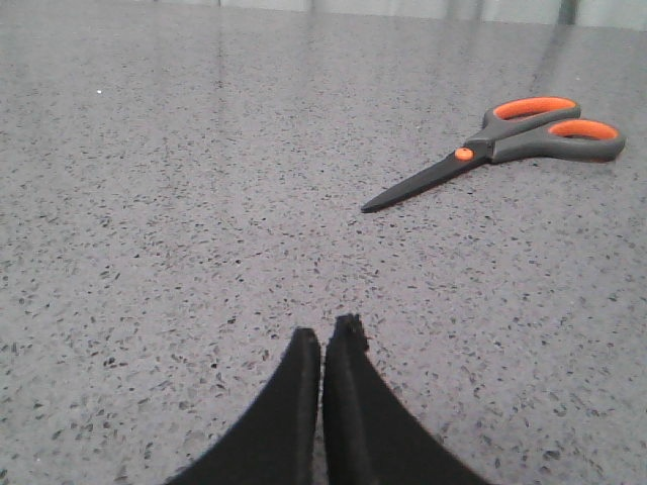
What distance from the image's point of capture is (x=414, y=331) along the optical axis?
180mm

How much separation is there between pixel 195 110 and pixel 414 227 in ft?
0.586

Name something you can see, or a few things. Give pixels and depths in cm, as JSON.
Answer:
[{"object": "scissors", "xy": [505, 141], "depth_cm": 29.8}]

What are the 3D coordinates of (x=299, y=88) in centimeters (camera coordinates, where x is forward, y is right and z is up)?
(37.5, -1.8, 10.1)

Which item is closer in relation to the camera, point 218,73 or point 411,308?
point 411,308

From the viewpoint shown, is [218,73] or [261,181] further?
[218,73]

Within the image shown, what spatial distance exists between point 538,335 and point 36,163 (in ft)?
0.830

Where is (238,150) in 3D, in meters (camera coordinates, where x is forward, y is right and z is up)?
(0.289, -0.050, 0.042)

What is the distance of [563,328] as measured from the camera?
7.28 inches

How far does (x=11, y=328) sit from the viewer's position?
0.171 metres

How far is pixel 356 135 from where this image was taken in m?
0.313

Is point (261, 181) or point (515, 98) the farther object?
point (515, 98)

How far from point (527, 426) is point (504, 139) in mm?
192

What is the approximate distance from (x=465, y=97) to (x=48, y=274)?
305 mm

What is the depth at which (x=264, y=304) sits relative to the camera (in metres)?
0.186

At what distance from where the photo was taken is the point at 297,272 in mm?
203

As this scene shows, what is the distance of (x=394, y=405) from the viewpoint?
81 millimetres

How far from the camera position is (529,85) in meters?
0.408
